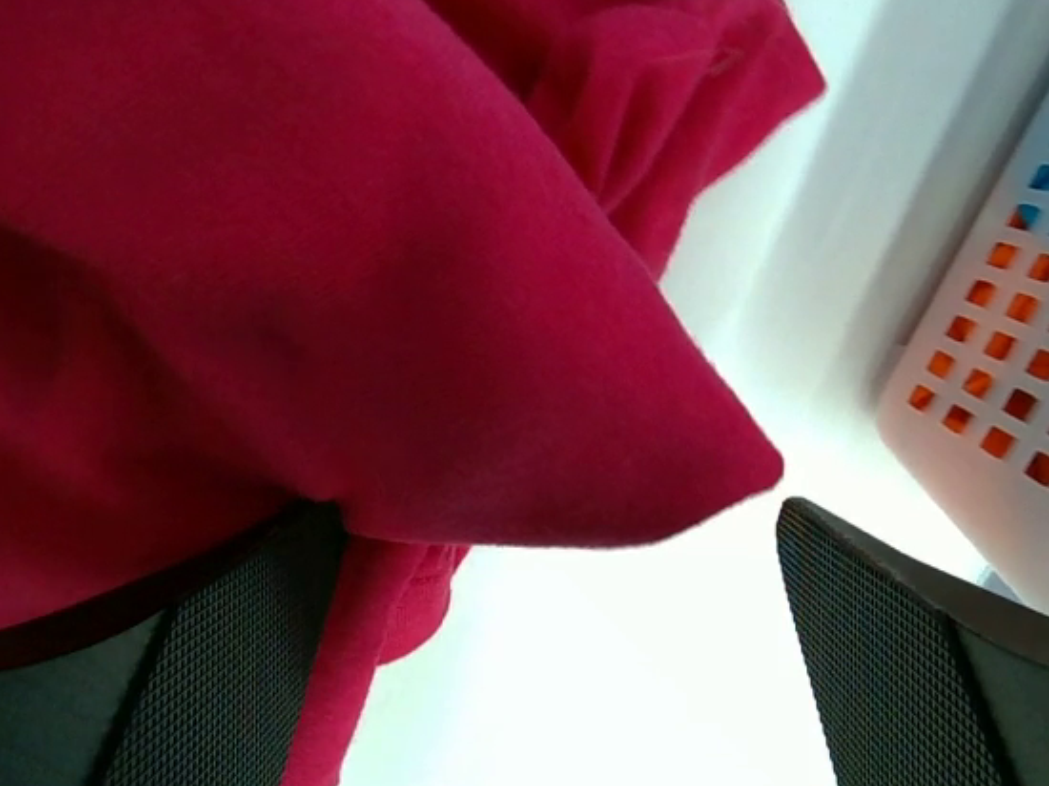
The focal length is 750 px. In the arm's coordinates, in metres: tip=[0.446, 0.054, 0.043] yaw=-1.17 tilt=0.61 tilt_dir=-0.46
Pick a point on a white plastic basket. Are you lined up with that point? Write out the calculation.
White plastic basket: at (1028, 409)
Going straight down, the gripper lands at: (499, 445)
Gap right in the picture ≈ 0.113 m
Gap up in the picture ≈ 0.006 m
Picture right, in the arm's axes = (cos(yaw), sin(yaw)) = (cos(-1.17), sin(-1.17)) = (0.390, -0.921)
Picture up, in the arm's axes = (-sin(yaw), cos(yaw)) = (0.921, 0.390)
Move = gap right × picture right + gap up × picture up = 0.113 × (0.390, -0.921) + 0.006 × (0.921, 0.390) = (0.050, -0.102) m
Goal = tip + move = (0.446, 0.054) + (0.050, -0.102) = (0.496, -0.048) m
Length of the move = √(0.050² + (-0.102)²) = 0.114 m
Lined up (within 0.02 m)? 0.114 ≥ 0.02, so no
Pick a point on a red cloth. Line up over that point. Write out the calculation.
Red cloth: at (317, 227)
Going straight down, the gripper lands at: (499, 445)
Gap right in the picture ≈ -0.038 m
Gap up in the picture ≈ 0.061 m
Picture right, in the arm's axes = (cos(yaw), sin(yaw)) = (cos(-1.17), sin(-1.17)) = (0.390, -0.921)
Picture up, in the arm's axes = (-sin(yaw), cos(yaw)) = (0.921, 0.390)
Move = gap right × picture right + gap up × picture up = -0.038 × (0.390, -0.921) + 0.061 × (0.921, 0.390) = (0.041, 0.059) m
Goal = tip + move = (0.446, 0.054) + (0.041, 0.059) = (0.487, 0.113) m
Length of the move = √(0.041² + 0.059²) = 0.072 m
Already lined up (within 0.02 m)? 0.072 ≥ 0.02, so no
